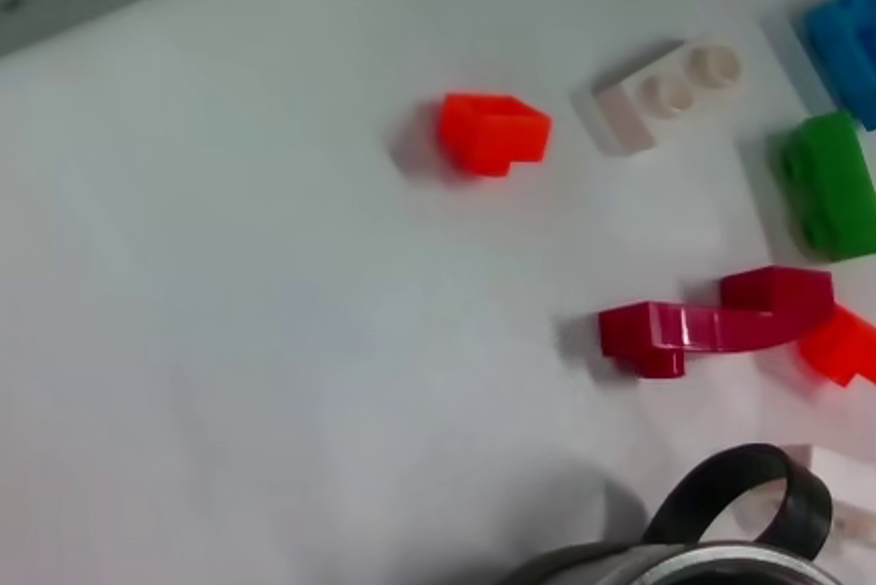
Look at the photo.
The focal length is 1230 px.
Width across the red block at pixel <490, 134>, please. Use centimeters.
2.1 centimeters
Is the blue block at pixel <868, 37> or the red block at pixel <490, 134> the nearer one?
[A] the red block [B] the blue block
A
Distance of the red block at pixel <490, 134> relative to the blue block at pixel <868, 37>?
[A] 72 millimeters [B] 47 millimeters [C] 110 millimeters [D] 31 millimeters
C
